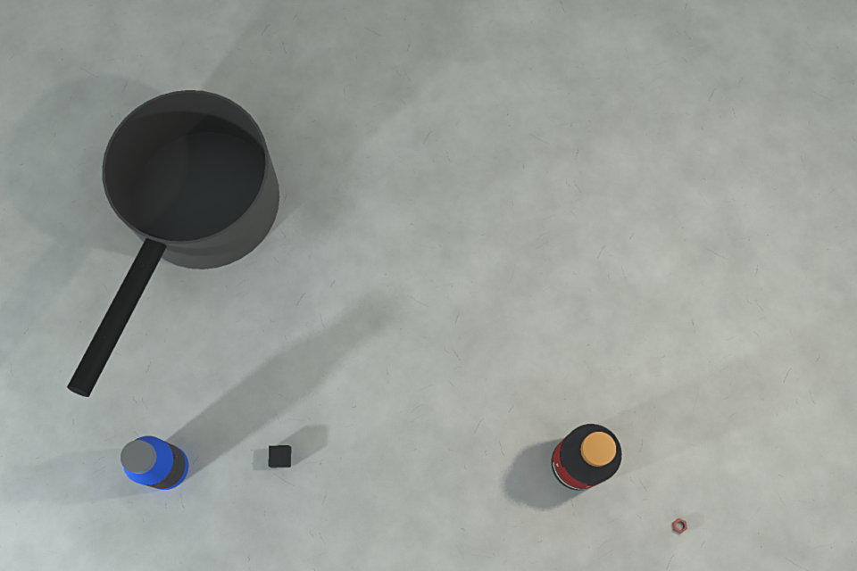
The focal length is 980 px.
Of the pot at pixel (x=181, y=194) and the bottle at pixel (x=154, y=463), the one farther from the camera is the pot.
Measured in 3D, the distance from the bottle at pixel (x=154, y=463) to the pot at pixel (x=181, y=194) is 318 millimeters.
The cube at pixel (x=279, y=456) lies at roughly 994 millimeters from the camera.
The segment joining the cube at pixel (x=279, y=456) and pixel (x=120, y=144) has a length of 367 millimeters.
